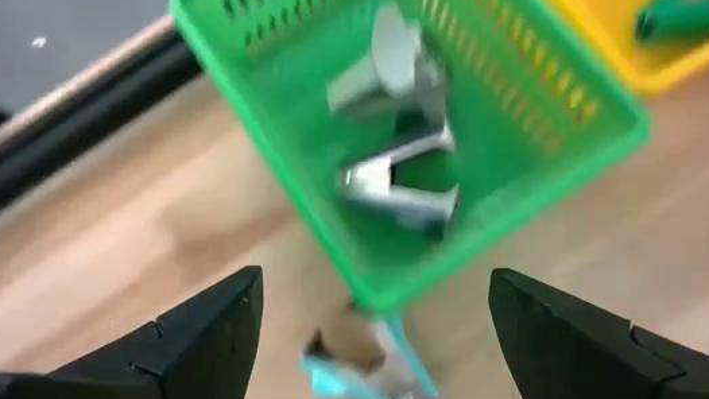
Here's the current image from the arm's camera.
[request] How far off is the green basket near 538,81 from whoever took this picture? (Unit: centimeters) Number only.
[reply] 17.6
[request] the point at 348,28 vs the point at 452,10, which is further away
[reply] point at 348,28
[request] So how far is the green basket near 538,81 from the point at 312,299? (Unit: centimeters) Number only.
[reply] 13.3
[request] How far is the point at 546,93 from me, looking through this camera? (Unit: centimeters) Number only.
[reply] 17.6
[request] So is the point at 99,223 further from the camera than 54 cm, would you say? (yes/no)
[reply] No
[request] What depth does the camera see the point at 312,299 at? (Unit: centimeters) Number only.
[reply] 20.0
